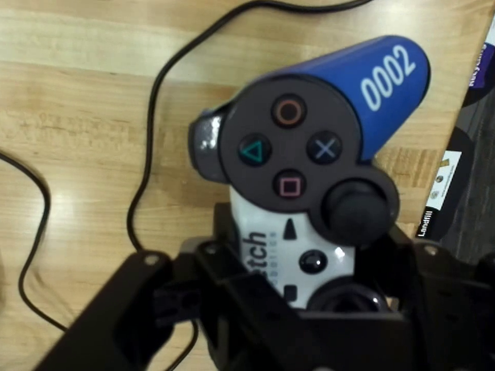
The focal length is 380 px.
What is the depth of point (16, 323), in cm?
27.7
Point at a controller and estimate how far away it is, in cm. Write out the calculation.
Location: (287, 143)
Edges: (287, 67), (375, 239)
Size in pixels = √((375 − 287)² + (239 − 67)²) = 193 px
Real size ≈ 6.5 cm
Distance from the camera = focal length × real size ÷ size in pixels = 380 × 6.5 ÷ 193 = 12.8 cm
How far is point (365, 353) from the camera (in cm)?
8.3
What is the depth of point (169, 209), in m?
0.25
